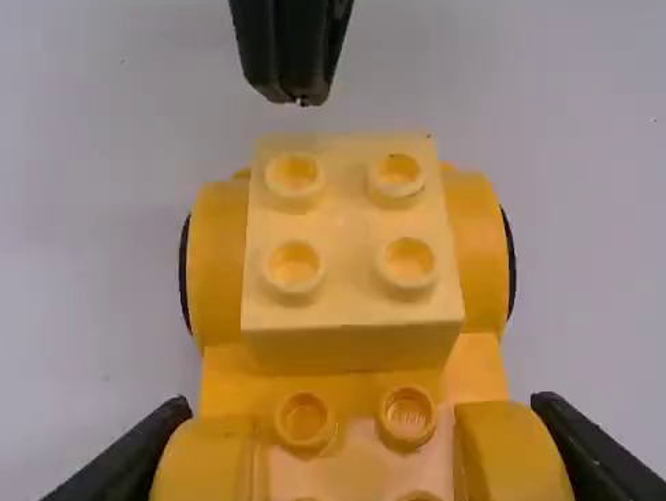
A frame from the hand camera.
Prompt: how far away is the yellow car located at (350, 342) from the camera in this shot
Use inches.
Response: roughly 3.2in

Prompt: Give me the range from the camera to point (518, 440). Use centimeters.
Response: roughly 7.7cm

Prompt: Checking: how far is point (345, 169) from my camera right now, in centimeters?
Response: roughly 9.0cm

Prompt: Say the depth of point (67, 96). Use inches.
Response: roughly 6.3in

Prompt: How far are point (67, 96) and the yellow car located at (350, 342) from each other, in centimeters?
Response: roughly 12.8cm

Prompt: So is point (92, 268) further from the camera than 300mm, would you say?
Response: no

